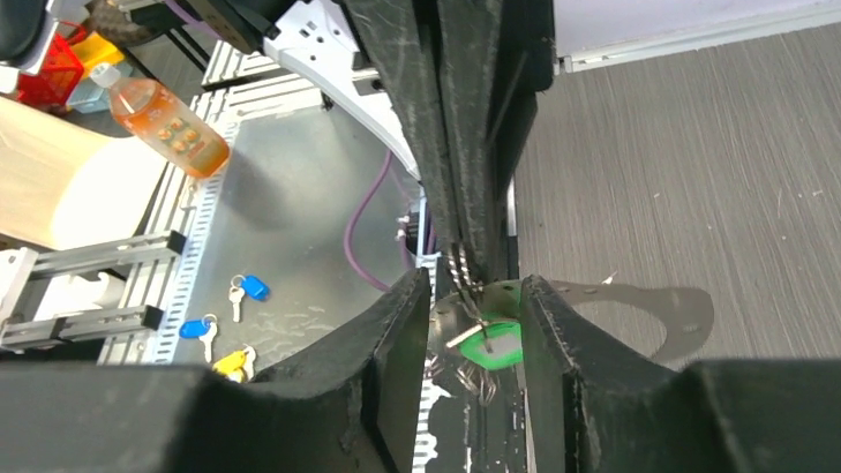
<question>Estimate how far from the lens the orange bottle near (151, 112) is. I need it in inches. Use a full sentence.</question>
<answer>The orange bottle near (151, 112) appears at a camera distance of 26.6 inches.</answer>
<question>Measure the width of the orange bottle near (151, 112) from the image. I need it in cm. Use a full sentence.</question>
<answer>The estimated width of the orange bottle near (151, 112) is 7.6 centimeters.</answer>
